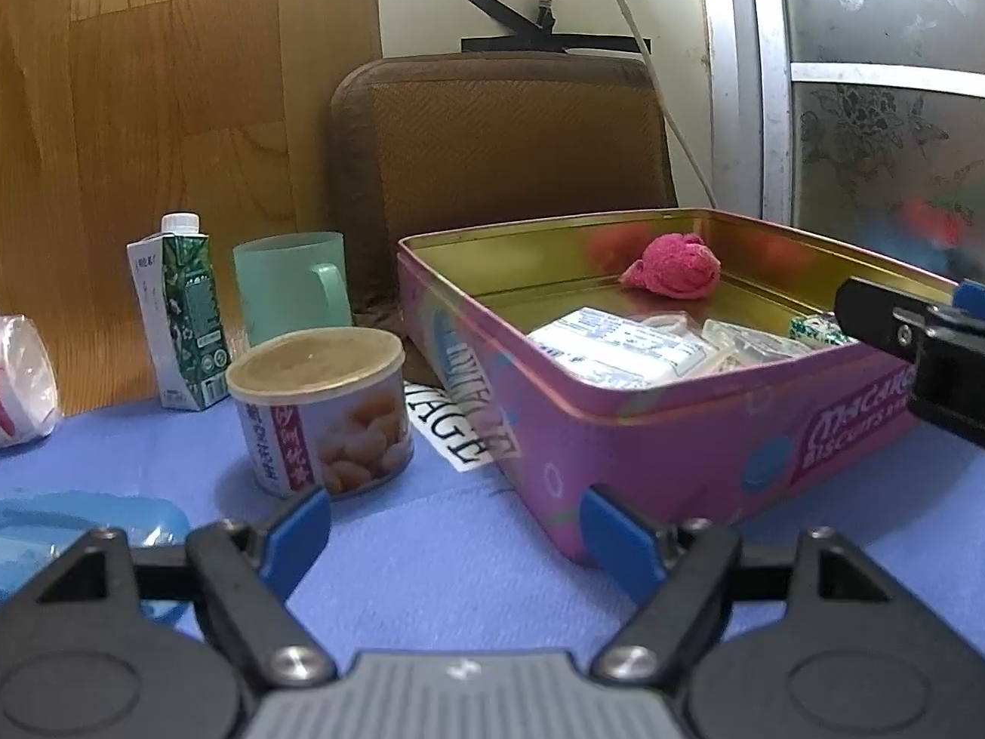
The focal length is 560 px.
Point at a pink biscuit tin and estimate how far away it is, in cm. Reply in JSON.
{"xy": [662, 441], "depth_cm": 16.1}
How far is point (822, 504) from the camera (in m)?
0.193
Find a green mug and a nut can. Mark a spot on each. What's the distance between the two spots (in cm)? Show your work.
Green mug: at (292, 284), depth: about 32.9 cm
Nut can: at (321, 409), depth: about 21.5 cm
Gap across the image: about 8.2 cm
Depth gap = 32.9 - 21.5 = 11.4 cm
Straight-line distance = sqrt(gap across the image^2 + depth gap^2) = sqrt(8.2^2 + 11.4^2) = 14.0 cm
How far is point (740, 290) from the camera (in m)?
0.443
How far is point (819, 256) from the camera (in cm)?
36.3
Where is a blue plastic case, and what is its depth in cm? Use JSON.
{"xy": [49, 534], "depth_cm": 16.0}
